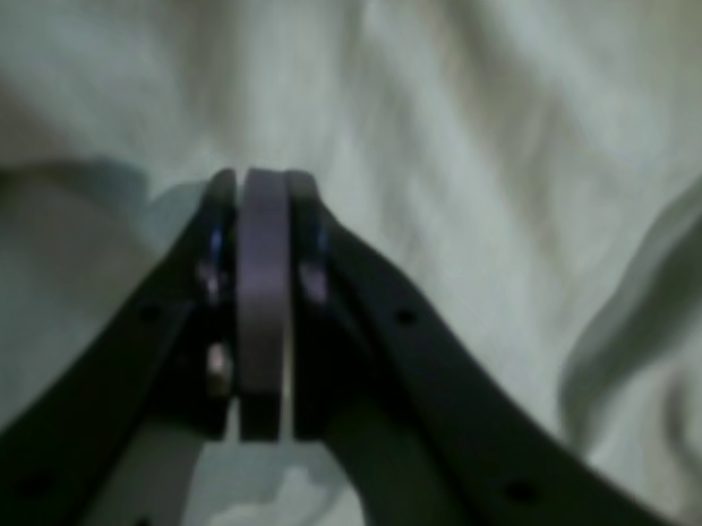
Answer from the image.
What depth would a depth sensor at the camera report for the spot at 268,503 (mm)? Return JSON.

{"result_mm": 176}

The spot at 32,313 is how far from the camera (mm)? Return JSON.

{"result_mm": 147}

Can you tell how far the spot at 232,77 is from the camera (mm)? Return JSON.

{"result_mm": 143}

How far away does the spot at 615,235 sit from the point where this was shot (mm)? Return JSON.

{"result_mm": 179}

